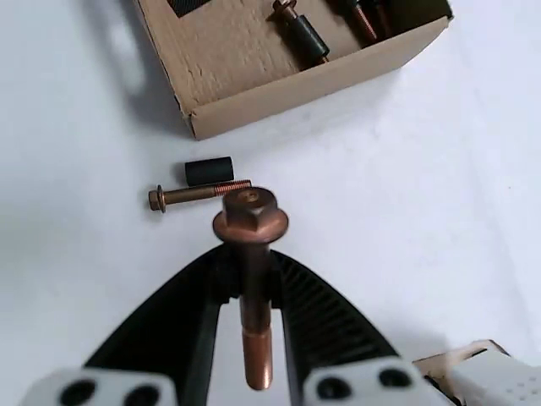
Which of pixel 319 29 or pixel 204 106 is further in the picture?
pixel 319 29

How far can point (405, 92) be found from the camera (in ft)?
1.034

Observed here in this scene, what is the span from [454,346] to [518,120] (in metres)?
0.196

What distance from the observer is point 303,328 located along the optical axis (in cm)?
9.4

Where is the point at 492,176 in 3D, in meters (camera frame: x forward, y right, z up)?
(0.318, 0.184, 0.022)

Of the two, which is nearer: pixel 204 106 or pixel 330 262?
pixel 204 106

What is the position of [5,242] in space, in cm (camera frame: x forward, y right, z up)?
(26.4, -18.3, -2.8)

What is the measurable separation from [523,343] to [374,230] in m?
0.152

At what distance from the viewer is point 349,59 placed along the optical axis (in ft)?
0.794

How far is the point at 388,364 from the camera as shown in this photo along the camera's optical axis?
3.11 inches

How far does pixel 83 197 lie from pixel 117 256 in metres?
0.049

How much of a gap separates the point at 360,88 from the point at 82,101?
0.213m

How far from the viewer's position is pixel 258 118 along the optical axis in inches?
11.52

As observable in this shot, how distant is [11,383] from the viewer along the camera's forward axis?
255 mm

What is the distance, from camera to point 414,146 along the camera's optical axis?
1.023 ft

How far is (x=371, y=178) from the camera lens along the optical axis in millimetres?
304

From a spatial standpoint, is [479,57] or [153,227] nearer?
[153,227]

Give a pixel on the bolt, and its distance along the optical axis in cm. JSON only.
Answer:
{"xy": [254, 297], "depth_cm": 12.5}
